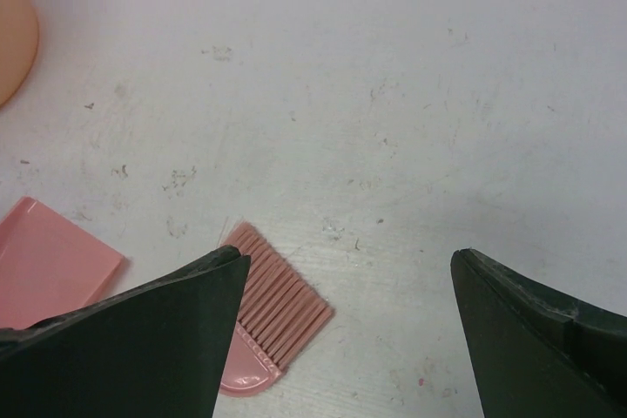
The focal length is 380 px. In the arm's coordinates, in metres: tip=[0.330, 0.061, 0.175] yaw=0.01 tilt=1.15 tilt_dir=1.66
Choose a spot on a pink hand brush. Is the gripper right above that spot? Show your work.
Pink hand brush: pixel (285, 313)
Where the gripper would land: (387, 286)
Error right in the image ≈ -0.086 m
Error up in the image ≈ -0.022 m
Image right, in the arm's axes = (cos(yaw), sin(yaw)) = (cos(0.01), sin(0.01)) = (1.000, 0.010)
Image up, in the arm's axes = (-sin(yaw), cos(yaw)) = (-0.010, 1.000)
Move = error right * image right + error up * image up = -0.086 * (1.000, 0.010) + (-0.022) * (-0.010, 1.000) = (-0.086, -0.023) m
Target = tip + move = (0.330, 0.061) + (-0.086, -0.023) = (0.244, 0.038) m
Length of the move = sqrt((-0.086)^2 + (-0.023)^2) = 0.089 m
Lined up (within 0.02 m)? 0.089 >= 0.02, so no
